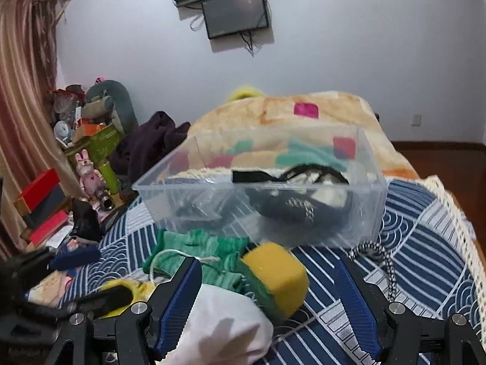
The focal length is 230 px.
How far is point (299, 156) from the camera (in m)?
0.328
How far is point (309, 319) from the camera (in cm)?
16.3
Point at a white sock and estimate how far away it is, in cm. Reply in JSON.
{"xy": [221, 339], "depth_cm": 12.0}
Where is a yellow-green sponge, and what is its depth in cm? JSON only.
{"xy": [277, 279], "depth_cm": 12.7}
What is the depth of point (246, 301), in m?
0.162
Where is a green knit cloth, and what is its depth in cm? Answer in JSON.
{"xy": [213, 252], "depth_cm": 20.2}
